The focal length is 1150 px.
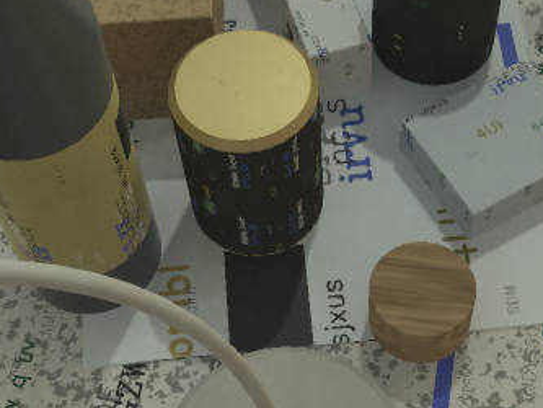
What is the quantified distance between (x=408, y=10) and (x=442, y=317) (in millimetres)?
175

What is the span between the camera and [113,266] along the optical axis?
23.17 inches

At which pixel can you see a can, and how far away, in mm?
(250, 139), 542 mm

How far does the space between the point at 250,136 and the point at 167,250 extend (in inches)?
4.84

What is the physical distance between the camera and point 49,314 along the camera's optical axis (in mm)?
626

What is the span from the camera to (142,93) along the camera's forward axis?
26.19 inches

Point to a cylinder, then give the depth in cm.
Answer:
[421, 302], 57.6 cm

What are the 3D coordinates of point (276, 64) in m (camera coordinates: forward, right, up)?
(0.564, 0.002, 0.068)

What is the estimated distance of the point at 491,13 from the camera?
25.55 inches

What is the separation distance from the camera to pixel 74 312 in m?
0.622

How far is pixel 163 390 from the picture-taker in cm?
59.8

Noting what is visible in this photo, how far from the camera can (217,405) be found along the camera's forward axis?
573 millimetres

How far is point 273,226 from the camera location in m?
0.605

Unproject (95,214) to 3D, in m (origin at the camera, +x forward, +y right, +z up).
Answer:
(0.545, -0.083, -0.005)
